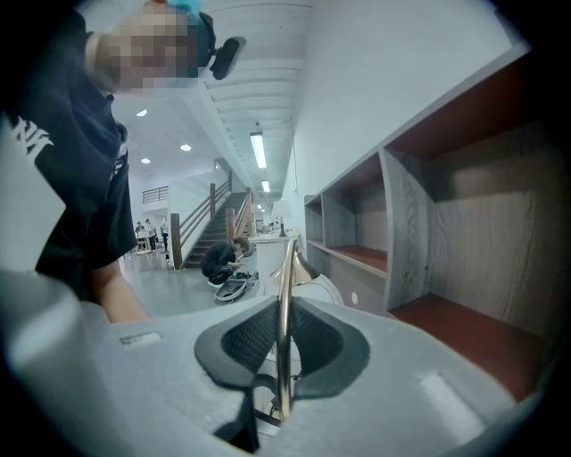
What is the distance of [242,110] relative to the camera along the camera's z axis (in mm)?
1507

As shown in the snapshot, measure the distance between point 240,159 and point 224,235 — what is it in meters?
1.992

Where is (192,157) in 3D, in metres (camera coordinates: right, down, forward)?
(-4.027, -3.031, 4.675)

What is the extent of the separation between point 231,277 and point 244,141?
7.929ft

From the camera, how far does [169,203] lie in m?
2.403

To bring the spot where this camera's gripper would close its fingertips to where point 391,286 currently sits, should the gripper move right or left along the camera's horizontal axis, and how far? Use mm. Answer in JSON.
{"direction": "right", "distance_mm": 178}

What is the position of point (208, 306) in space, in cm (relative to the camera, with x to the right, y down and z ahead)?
(-93.6, 93.5, 134.7)

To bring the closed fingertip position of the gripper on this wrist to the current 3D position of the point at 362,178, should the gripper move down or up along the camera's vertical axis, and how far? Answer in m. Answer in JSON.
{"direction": "up", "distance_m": 0.188}

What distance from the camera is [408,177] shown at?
0.176 metres

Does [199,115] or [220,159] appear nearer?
[199,115]

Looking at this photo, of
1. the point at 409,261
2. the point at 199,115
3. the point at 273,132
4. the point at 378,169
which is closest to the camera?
the point at 409,261

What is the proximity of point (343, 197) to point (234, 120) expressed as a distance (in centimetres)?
222.1

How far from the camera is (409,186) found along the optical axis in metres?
0.177

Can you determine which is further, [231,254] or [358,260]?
[231,254]

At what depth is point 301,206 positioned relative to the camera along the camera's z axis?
1593mm

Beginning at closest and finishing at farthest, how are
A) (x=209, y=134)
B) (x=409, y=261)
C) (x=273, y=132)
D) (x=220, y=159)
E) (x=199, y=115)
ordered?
(x=409, y=261) → (x=199, y=115) → (x=209, y=134) → (x=273, y=132) → (x=220, y=159)

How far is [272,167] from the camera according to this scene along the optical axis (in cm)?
337.5

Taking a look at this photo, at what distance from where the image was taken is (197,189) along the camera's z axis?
11.542ft

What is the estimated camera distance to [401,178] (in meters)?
0.176

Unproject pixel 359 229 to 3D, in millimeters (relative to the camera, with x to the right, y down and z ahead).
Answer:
(272, 5, 470)

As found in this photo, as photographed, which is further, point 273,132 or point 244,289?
point 273,132

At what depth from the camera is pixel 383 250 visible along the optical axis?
1.148 ft

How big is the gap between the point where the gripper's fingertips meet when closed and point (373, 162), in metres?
0.285

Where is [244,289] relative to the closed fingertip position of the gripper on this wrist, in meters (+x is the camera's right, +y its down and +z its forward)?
(-0.554, 0.753, 1.535)

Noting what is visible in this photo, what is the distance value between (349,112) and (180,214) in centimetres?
371.0

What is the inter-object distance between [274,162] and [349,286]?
326.3 cm

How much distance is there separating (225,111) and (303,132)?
129.2 centimetres
